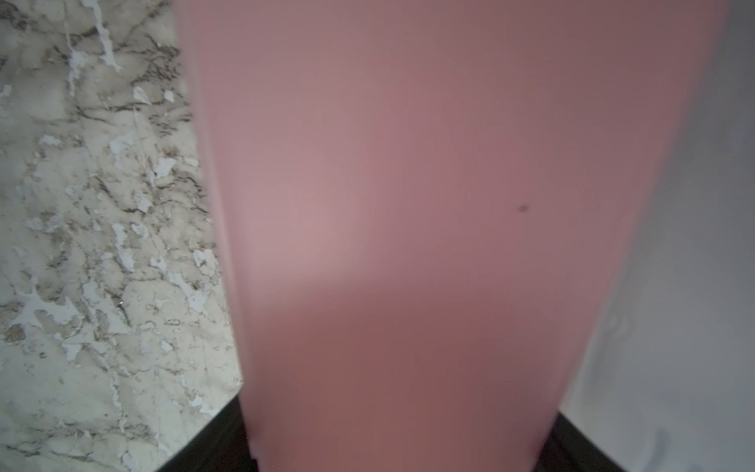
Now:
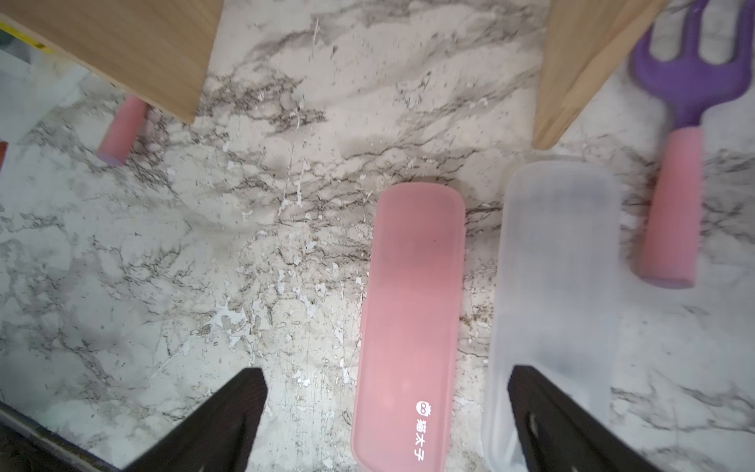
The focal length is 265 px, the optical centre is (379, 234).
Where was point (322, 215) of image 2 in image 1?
[173, 91]
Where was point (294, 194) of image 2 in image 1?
[91, 34]
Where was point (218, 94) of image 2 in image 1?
out of view
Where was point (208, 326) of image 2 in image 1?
[18, 327]
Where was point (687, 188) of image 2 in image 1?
out of view
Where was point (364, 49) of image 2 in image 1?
out of view
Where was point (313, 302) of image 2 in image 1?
[196, 286]
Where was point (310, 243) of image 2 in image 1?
[162, 163]
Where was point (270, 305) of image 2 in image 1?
[116, 291]
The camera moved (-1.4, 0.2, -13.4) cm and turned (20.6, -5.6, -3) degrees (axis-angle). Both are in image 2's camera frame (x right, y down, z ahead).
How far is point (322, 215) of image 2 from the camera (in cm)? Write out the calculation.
Same point in image 1: (173, 91)
Lens distortion: small, but non-square pixels can throw off triangulation
Depth ≈ 26.0 cm
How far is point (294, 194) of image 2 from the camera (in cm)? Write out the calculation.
Same point in image 1: (91, 34)
Lens distortion: small, but non-square pixels can throw off triangulation
Depth ≈ 27.2 cm
